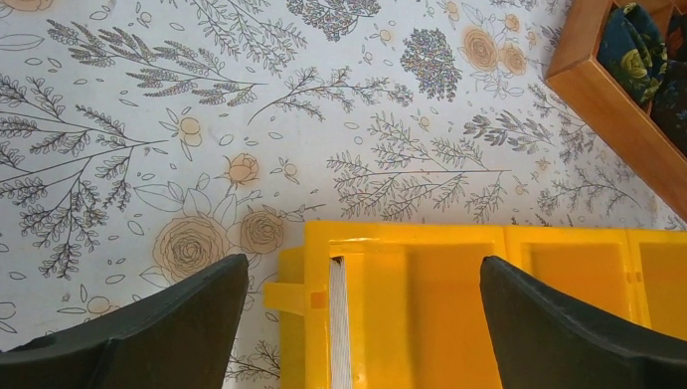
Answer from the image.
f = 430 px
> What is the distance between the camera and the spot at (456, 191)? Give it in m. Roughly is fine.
0.33
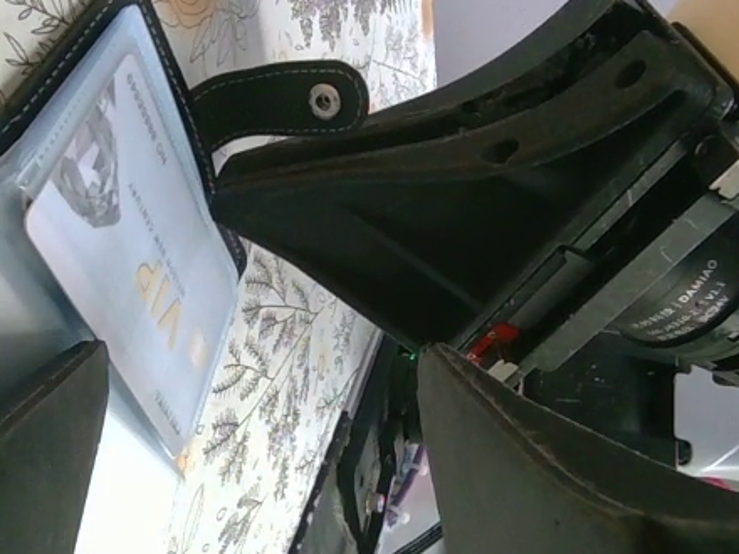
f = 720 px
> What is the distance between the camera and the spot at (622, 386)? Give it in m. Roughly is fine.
0.39
